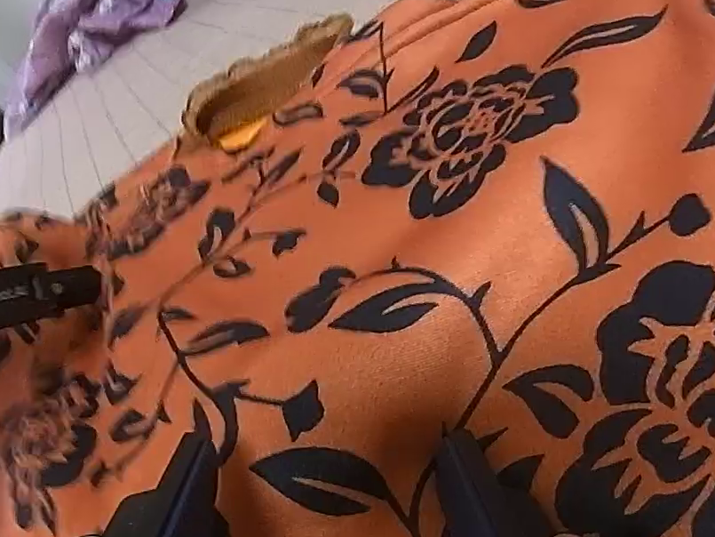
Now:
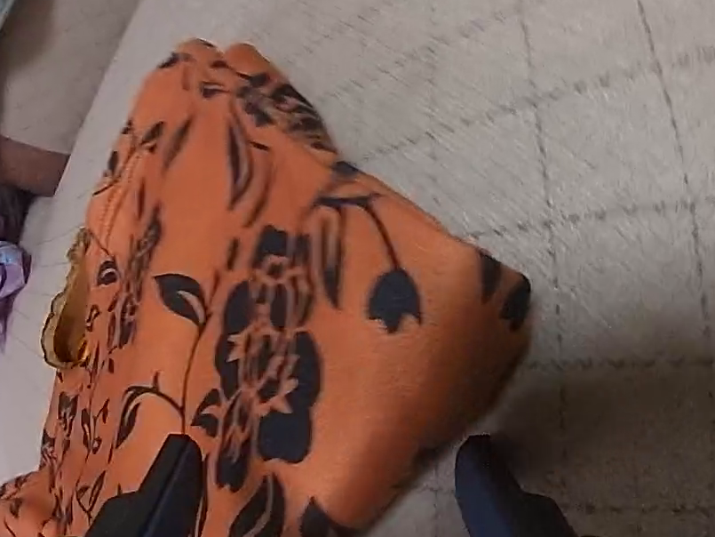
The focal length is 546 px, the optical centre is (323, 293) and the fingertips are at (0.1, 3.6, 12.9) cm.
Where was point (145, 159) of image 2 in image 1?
[507, 5]
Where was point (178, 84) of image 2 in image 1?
out of view
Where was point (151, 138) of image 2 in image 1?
out of view
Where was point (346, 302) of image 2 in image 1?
out of view
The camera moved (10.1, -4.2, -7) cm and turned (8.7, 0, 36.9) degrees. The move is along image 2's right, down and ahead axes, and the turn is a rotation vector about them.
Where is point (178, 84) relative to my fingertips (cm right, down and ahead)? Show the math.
Same point in image 1: out of view, so can't triangulate
Estimated depth ≈ 25.6 cm
Right of the camera ≈ -7.4 cm
Down from the camera ≈ -10.7 cm
From the fingertips = (right, down, depth) − fingertips = (-7.4, -10.7, 25.6) − (0.1, 3.6, 12.9) = (-7.5, -14.3, 12.7) cm
Would closing now pinch that exact spot? no
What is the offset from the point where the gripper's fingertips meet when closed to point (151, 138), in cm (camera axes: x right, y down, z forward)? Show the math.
Same point in image 1: out of view, so can't triangulate
Estimated depth ≈ 26.8 cm
Right of the camera ≈ -9.0 cm
Down from the camera ≈ -8.1 cm
From the fingertips = (right, down, depth) − fingertips = (-9.0, -8.1, 26.8) − (0.1, 3.6, 12.9) = (-9.1, -11.7, 13.9) cm
Would closing now pinch that exact spot? no
